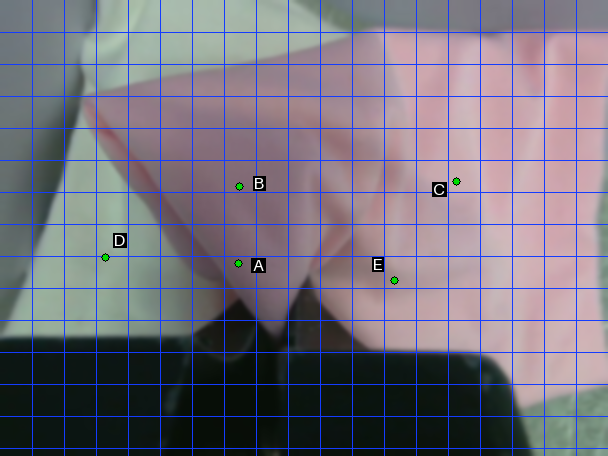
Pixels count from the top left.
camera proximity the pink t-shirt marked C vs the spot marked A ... The spot marked A
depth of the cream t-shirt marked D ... 18.1 cm
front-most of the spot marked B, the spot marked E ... The spot marked B
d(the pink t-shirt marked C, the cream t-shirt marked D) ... 18.0 cm
